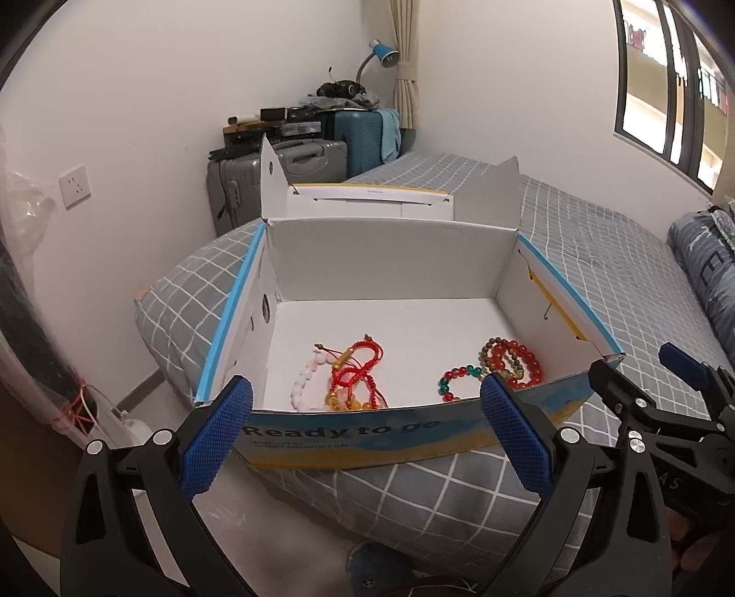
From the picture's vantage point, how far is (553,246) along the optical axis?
644mm

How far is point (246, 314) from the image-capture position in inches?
8.79

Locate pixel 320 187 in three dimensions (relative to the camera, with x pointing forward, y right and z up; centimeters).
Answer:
(52.0, -9.0, 22.5)

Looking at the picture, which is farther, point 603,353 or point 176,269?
point 176,269

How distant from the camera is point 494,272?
0.38 m

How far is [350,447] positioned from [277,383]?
0.427 feet

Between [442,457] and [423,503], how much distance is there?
48mm

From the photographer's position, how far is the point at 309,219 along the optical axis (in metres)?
0.31

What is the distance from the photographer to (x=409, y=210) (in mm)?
548

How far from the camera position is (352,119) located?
2.889 ft

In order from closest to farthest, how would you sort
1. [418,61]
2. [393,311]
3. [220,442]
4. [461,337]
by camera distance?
[220,442] < [461,337] < [393,311] < [418,61]

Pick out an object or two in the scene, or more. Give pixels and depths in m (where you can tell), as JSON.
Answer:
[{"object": "pale pink bead bracelet", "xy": [302, 381]}, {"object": "open cardboard shoe box", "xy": [367, 432], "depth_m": 0.161}]

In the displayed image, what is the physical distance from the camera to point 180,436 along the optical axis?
6.5 centimetres

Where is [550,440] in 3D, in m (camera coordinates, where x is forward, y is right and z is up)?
(0.062, 0.054, -0.040)

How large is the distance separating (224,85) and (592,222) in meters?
1.43

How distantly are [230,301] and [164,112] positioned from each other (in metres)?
0.79

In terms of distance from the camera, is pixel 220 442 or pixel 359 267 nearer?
pixel 220 442

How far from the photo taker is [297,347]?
1.038 feet
